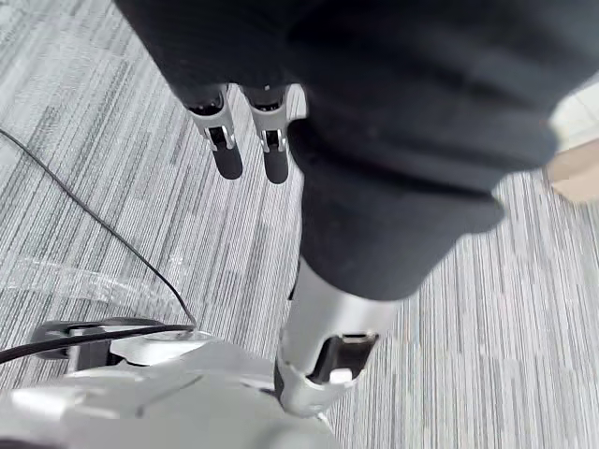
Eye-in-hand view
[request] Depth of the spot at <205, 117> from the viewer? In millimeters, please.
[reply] About 124 millimeters
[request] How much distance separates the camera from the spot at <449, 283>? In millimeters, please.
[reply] About 1059 millimeters
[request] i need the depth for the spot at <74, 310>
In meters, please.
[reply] About 0.500 meters
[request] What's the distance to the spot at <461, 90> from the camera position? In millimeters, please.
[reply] About 40 millimeters
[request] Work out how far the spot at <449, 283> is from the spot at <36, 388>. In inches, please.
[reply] About 45.0 inches
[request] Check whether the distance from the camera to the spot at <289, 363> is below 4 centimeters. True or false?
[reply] False
